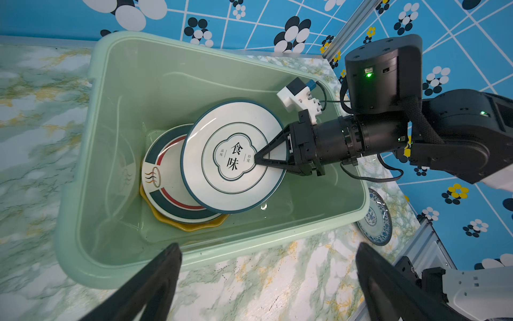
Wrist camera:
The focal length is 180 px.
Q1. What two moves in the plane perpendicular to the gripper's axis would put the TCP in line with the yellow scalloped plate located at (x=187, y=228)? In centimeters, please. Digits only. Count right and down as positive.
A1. -13.7, 17.0

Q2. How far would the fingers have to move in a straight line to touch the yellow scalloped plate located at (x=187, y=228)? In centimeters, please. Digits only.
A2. 27.3

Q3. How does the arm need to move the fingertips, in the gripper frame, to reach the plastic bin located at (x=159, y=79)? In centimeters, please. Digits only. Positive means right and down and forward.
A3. -15.9, -5.6, 22.3

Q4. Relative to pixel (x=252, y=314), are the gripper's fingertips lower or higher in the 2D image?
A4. higher

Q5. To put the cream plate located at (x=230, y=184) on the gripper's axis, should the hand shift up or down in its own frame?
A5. down

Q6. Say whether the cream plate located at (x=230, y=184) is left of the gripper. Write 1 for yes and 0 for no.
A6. 1

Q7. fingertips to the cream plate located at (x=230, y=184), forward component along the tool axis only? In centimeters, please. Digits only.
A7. 17.8

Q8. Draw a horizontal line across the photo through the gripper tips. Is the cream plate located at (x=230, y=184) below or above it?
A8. above

